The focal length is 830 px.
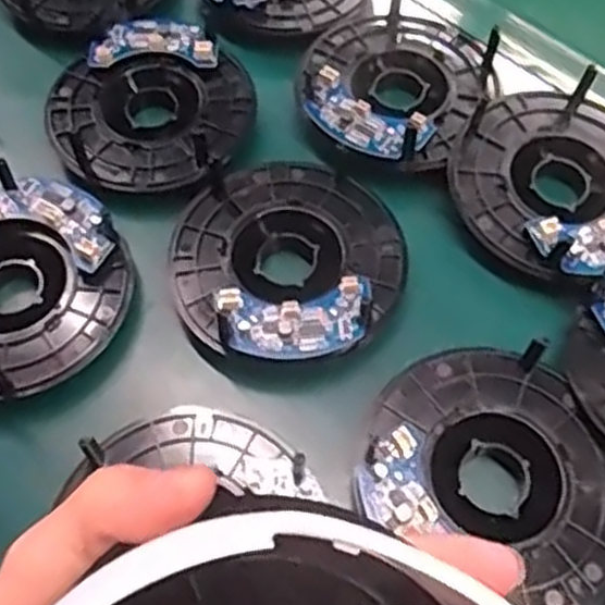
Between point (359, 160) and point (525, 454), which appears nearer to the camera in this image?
point (525, 454)

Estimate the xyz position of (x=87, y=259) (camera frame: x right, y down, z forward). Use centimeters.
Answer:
(-9.3, -1.9, 35.6)

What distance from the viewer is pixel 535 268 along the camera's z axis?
0.372 m

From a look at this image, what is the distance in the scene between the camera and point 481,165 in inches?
15.18

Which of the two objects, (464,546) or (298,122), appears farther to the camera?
(298,122)

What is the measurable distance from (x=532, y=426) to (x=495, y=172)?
120 millimetres

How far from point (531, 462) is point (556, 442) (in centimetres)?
1.3

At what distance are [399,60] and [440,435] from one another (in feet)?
0.656

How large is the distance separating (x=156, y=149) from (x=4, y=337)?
114 millimetres

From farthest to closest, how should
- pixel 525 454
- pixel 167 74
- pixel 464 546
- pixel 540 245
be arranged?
pixel 167 74 > pixel 540 245 > pixel 525 454 > pixel 464 546

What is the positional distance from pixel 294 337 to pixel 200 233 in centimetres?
7.1

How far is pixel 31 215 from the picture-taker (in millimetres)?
365

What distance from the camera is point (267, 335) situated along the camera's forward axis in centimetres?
33.8

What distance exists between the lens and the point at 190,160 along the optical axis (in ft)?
1.279

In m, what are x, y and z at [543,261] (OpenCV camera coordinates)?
(0.105, -0.018, 0.367)

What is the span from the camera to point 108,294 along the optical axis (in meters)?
0.358

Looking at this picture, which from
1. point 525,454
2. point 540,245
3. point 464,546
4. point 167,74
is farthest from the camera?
point 167,74

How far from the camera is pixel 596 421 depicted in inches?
13.09

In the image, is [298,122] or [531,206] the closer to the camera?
[531,206]

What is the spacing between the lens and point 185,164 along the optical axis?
0.390 m

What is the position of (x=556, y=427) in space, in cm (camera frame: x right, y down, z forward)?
(9.9, 4.8, 33.2)

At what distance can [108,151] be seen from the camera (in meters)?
0.393

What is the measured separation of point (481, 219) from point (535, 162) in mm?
45
